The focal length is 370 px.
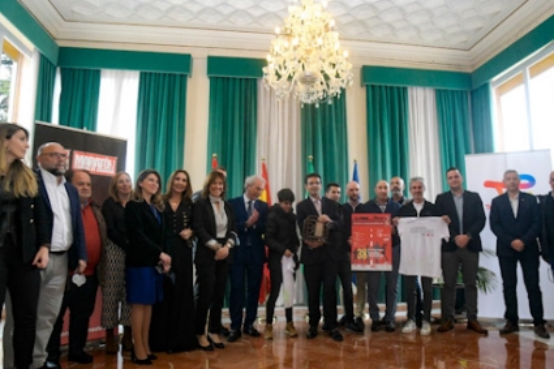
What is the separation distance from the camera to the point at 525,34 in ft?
16.8

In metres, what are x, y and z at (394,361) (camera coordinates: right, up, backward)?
(0.87, -1.31, -2.62)

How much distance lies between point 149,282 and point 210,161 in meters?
3.26

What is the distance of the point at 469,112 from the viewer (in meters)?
6.28

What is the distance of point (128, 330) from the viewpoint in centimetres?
313

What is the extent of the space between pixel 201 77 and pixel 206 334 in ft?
13.8

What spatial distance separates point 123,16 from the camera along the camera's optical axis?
575 centimetres

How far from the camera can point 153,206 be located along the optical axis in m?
2.94

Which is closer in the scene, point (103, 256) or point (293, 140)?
point (103, 256)

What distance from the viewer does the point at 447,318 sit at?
3578mm

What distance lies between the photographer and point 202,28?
597 cm

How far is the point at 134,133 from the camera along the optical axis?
589 centimetres

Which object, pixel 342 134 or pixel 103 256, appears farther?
pixel 342 134

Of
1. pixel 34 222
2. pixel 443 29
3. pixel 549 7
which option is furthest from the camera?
pixel 443 29

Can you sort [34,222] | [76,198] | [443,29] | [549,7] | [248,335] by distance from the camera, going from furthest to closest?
[443,29]
[549,7]
[248,335]
[76,198]
[34,222]

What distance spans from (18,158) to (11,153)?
5 cm

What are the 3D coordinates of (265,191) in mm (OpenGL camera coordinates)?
(-153, -106, -5387)

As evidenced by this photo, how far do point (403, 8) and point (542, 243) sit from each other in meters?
3.67

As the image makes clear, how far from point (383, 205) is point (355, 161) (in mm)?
1995

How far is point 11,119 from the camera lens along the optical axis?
5.19m

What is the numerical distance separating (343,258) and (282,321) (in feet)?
4.18

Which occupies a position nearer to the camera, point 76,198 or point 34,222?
point 34,222

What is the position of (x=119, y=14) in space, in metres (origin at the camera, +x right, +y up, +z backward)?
(-2.26, 2.44, -5.73)
